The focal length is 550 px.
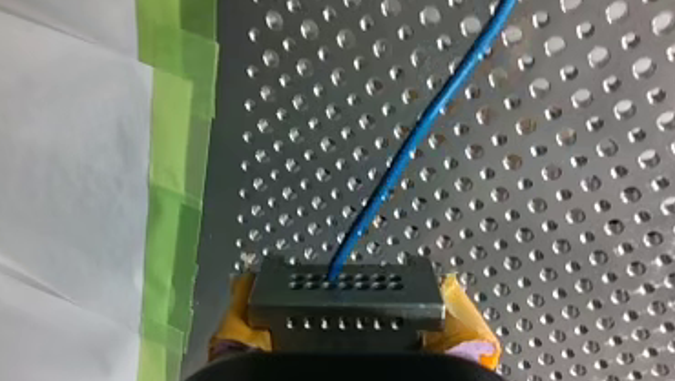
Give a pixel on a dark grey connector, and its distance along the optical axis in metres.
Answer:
(342, 298), 0.119 metres

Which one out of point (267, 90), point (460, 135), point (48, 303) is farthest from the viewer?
point (48, 303)

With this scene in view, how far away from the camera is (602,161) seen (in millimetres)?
277

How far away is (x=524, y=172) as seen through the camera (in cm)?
29.2

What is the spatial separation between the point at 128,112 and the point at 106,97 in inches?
0.66

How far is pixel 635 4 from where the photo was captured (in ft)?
0.799

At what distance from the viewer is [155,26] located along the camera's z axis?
32.0cm

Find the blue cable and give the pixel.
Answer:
[422,126]

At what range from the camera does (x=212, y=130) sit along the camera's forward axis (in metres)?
0.340

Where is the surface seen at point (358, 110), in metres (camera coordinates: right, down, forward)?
(0.012, -0.044, 0.305)

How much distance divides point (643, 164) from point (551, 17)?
0.087 meters

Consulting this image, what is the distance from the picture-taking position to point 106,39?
33.5 cm

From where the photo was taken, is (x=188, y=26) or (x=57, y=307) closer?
(x=188, y=26)

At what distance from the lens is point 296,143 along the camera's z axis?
1.070 feet

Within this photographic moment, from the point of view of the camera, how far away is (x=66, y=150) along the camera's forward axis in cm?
39.3

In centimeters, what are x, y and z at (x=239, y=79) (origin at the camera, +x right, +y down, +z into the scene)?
(-5.6, -6.4, 31.8)

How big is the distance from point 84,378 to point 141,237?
204 millimetres

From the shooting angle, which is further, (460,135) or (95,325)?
(95,325)

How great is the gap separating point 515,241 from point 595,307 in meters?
0.062
